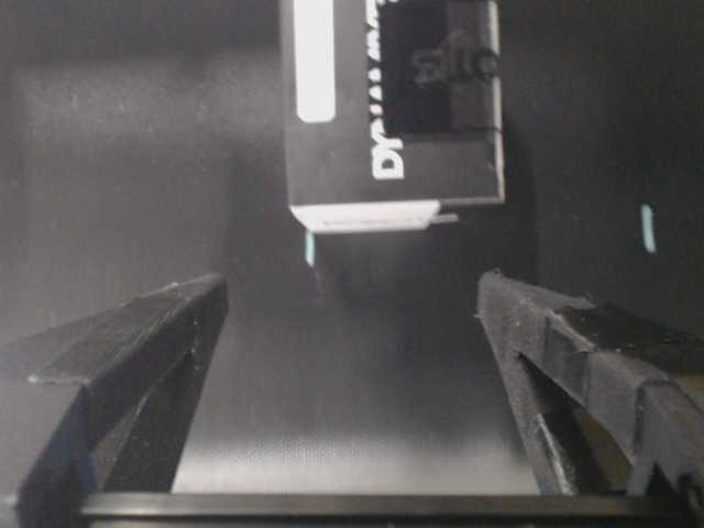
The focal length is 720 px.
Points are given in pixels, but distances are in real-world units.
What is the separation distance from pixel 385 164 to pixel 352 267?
0.200 ft

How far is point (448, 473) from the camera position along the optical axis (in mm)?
212

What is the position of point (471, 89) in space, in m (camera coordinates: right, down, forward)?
(0.028, -0.041, 0.159)

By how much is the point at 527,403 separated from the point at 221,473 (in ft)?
0.365

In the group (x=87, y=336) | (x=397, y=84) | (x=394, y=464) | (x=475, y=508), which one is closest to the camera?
(x=475, y=508)

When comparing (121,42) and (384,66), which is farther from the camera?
(121,42)

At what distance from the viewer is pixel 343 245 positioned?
0.215 meters

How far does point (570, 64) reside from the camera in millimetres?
216

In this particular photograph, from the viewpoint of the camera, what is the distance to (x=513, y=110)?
21.6cm

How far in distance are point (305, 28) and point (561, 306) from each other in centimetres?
8.6

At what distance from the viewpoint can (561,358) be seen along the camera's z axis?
0.112 m

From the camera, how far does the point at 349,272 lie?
0.215 m

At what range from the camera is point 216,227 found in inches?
8.51

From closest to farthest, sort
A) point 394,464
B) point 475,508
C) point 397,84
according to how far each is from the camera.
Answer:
1. point 475,508
2. point 397,84
3. point 394,464

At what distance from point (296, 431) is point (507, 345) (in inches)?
3.59

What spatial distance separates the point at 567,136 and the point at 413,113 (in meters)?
0.076

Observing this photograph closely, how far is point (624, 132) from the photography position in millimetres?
215

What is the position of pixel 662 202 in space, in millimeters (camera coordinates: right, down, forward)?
(94, -21, 214)

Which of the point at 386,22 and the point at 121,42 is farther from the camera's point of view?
the point at 121,42

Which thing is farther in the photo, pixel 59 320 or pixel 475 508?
pixel 59 320

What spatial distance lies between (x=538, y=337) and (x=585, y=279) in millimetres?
100

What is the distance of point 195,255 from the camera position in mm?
216

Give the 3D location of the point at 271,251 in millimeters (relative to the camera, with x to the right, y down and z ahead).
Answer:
(-23, -7, 216)
